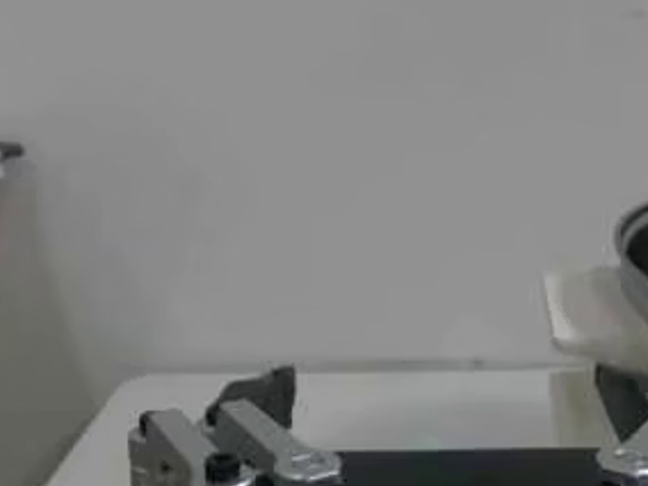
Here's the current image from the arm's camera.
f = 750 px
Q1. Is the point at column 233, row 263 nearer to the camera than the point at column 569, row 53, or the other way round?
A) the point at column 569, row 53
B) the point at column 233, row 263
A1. A) the point at column 569, row 53

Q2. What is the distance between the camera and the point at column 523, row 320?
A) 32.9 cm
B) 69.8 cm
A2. B) 69.8 cm

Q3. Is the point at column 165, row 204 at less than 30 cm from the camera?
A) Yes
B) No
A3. B) No

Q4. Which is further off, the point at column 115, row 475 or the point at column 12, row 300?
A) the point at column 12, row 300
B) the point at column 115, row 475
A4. A) the point at column 12, row 300

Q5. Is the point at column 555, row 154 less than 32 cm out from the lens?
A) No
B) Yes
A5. A) No

